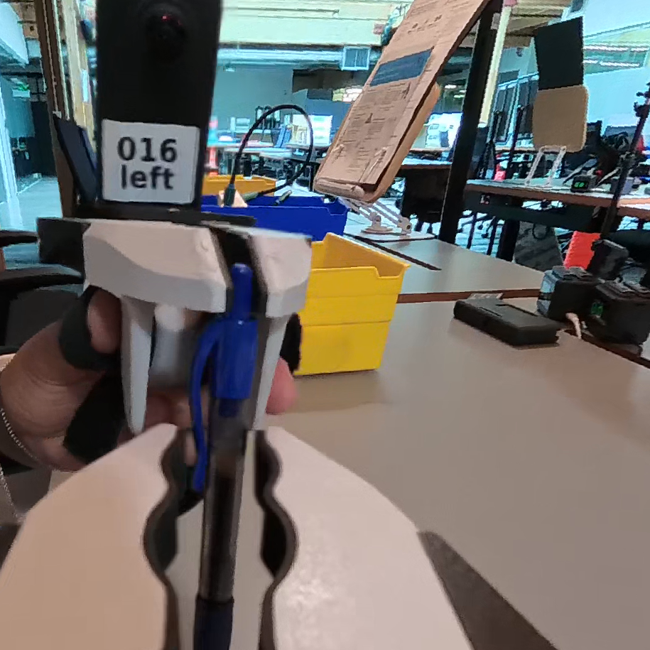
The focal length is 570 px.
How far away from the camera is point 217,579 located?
0.138 meters

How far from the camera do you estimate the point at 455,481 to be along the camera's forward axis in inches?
15.66

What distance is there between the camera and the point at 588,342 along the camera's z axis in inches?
29.20

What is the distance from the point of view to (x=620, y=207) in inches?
92.52

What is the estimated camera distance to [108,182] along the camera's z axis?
245 mm

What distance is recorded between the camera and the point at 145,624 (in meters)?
0.067

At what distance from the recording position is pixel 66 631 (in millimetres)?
64

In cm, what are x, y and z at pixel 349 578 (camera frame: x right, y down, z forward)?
(0.4, 3.9, 8.1)

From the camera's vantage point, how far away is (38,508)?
0.086 metres

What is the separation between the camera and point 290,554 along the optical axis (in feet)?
0.284
